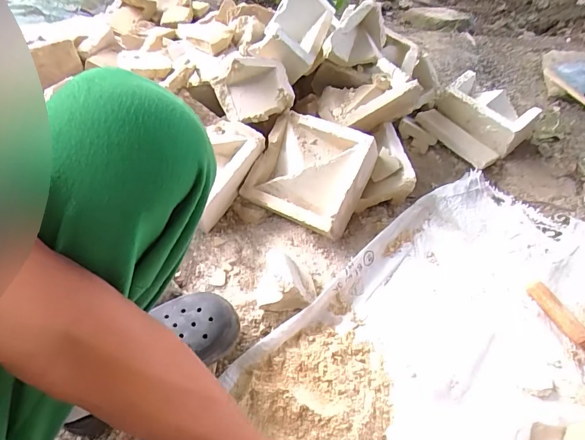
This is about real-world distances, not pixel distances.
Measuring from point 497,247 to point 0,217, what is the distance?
31.56 inches

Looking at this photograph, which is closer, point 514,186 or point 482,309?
point 482,309

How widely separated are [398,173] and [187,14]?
76.4cm

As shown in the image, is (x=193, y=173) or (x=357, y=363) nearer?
(x=193, y=173)

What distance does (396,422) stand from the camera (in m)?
0.59

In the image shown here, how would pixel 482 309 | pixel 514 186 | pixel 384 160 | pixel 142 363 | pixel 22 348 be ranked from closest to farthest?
pixel 22 348 < pixel 142 363 < pixel 482 309 < pixel 384 160 < pixel 514 186

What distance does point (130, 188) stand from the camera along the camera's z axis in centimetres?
24.9

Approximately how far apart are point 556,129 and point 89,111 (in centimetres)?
109.1

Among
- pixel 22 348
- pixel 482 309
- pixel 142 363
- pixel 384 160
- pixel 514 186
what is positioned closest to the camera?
pixel 22 348

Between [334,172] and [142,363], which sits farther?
[334,172]

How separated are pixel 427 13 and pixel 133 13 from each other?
3.611 ft

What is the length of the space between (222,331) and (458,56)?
40.77 inches

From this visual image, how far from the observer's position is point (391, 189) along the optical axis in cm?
79.3

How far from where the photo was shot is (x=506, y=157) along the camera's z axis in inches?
37.06

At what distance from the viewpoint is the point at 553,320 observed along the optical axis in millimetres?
687

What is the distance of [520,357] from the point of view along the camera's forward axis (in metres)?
0.66

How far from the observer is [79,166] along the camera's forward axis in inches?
9.50

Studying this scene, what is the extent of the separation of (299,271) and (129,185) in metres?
0.46

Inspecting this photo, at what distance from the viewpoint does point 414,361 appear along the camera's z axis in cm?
64.1

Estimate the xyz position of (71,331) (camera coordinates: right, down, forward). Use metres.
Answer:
(-0.132, 0.067, 0.238)

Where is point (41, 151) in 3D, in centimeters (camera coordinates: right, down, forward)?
(-12.8, -3.5, 20.3)

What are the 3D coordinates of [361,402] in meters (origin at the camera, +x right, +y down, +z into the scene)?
(0.103, 0.271, 0.595)

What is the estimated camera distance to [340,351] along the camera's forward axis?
63.3 cm
